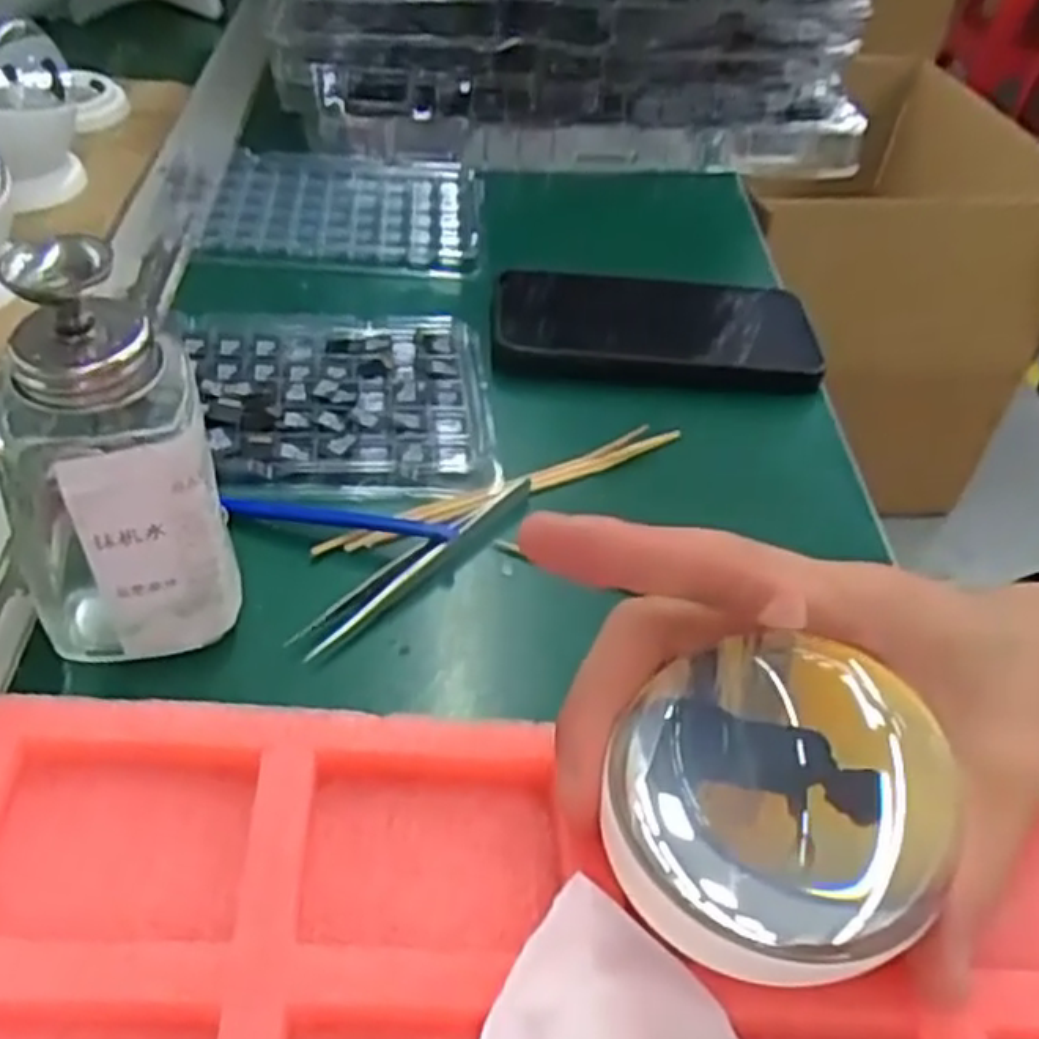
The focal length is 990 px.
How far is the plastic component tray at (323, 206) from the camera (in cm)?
52.9
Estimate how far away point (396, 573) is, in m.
0.34
